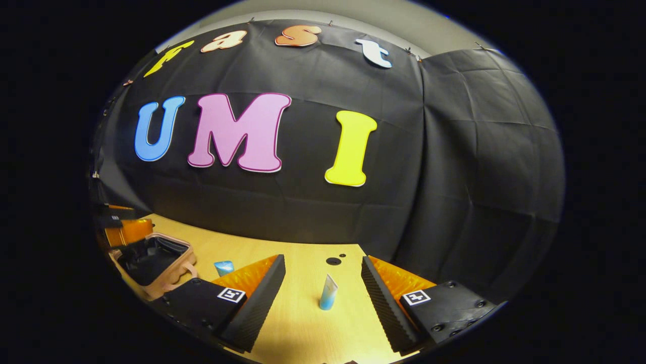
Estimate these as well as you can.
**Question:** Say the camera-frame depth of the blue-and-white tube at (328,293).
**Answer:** 278 millimeters

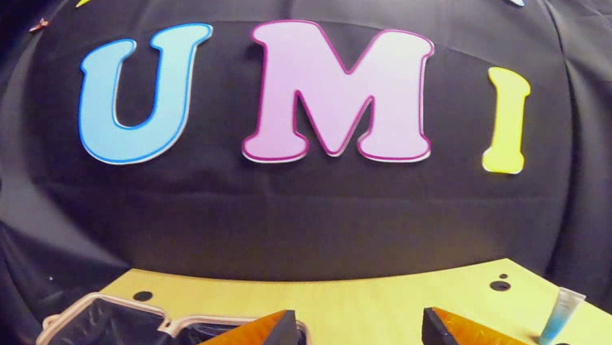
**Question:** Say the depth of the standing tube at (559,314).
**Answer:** 181 millimeters

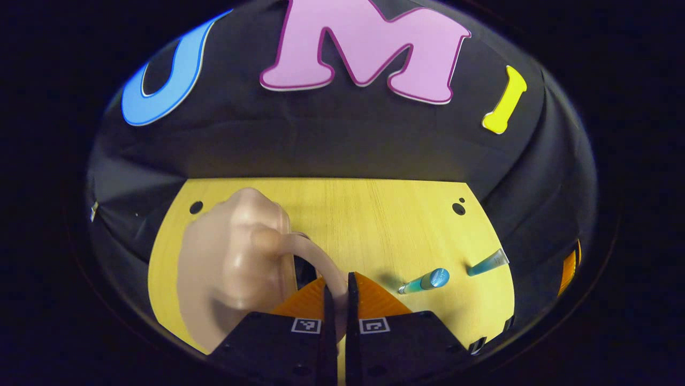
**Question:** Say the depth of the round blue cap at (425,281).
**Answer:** 217 millimeters

